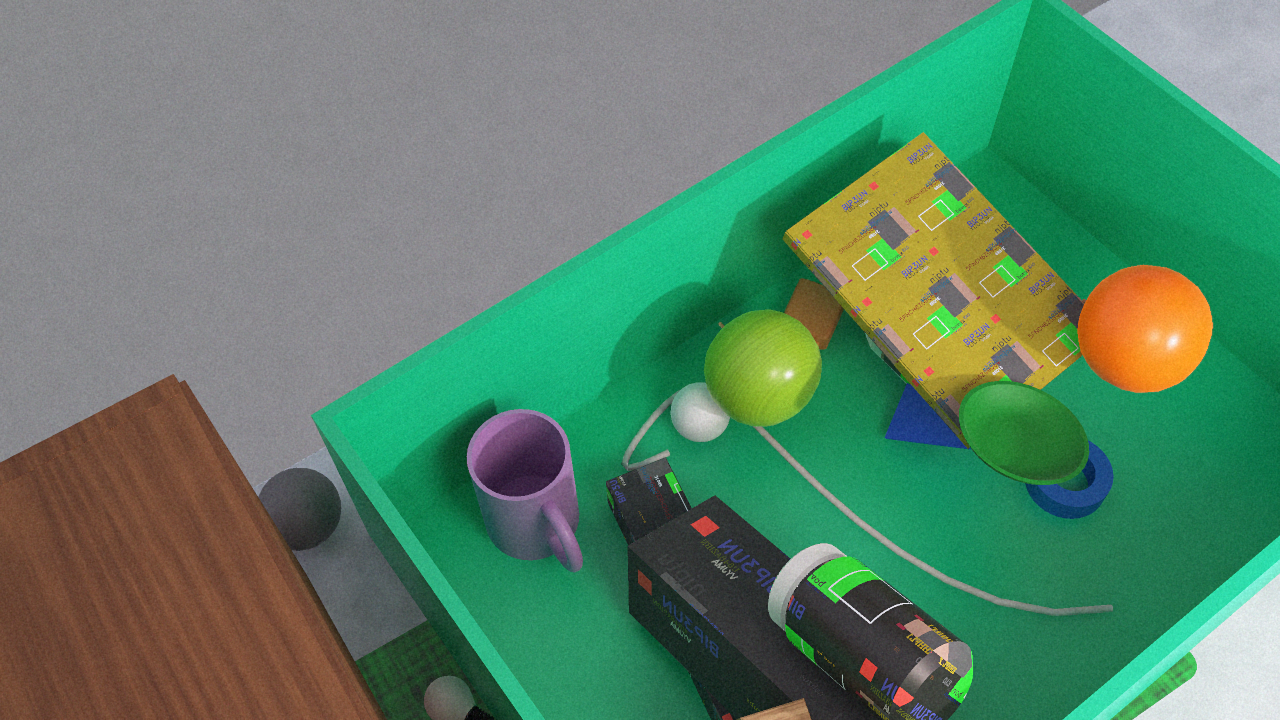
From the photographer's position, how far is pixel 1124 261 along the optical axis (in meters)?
1.011

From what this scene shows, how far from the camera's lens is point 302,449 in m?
1.927

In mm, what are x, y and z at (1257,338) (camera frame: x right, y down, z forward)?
(447, -16, 935)

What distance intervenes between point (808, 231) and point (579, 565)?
0.881 ft

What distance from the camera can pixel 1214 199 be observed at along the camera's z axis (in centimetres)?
89.7

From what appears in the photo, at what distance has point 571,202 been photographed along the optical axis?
7.099 feet

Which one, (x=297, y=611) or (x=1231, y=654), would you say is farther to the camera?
(x=1231, y=654)

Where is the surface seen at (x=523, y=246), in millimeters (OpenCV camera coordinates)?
(-191, -186, 2117)

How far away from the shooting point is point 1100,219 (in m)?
1.008

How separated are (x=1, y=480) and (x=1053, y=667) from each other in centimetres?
63.6

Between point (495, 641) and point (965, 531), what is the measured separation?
0.330 m

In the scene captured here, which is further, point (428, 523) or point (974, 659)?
point (428, 523)

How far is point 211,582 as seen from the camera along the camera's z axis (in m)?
0.610

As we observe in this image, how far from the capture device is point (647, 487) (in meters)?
0.878

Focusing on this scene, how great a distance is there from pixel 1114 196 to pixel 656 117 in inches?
53.34

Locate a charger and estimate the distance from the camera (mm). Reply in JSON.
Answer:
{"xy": [815, 310], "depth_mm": 972}

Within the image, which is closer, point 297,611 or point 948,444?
point 297,611

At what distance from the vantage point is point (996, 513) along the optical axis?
0.901 metres
